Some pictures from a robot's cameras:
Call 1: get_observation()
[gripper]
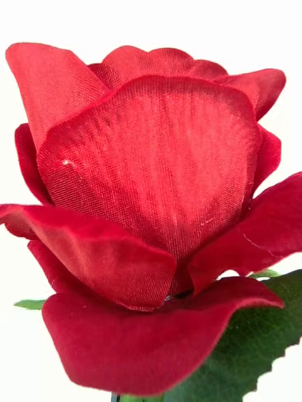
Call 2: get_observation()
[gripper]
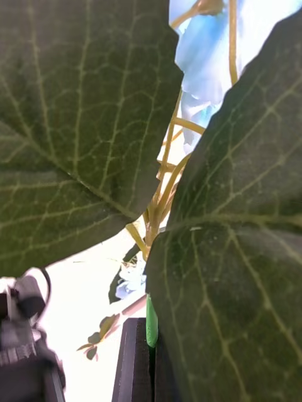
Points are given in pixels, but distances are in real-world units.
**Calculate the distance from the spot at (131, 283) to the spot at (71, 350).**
Going straight from the spot at (131, 283) to the spot at (71, 350) covers 23 cm.

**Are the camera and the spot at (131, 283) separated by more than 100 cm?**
no

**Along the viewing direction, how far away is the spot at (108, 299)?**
From where the picture was taken, the spot at (108, 299) is about 63 cm away.

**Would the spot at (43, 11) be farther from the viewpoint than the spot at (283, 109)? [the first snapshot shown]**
no

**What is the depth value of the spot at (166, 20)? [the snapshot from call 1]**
The range from the camera to the spot at (166, 20) is 22 cm.

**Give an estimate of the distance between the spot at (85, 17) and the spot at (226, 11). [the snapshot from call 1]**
The direct distance between the spot at (85, 17) and the spot at (226, 11) works out to 13 cm.

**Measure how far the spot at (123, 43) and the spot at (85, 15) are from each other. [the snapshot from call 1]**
The actual distance between the spot at (123, 43) and the spot at (85, 15) is close to 4 cm.

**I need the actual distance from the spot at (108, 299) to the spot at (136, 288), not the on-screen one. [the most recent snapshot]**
The spot at (108, 299) and the spot at (136, 288) sit about 8 cm from each other.

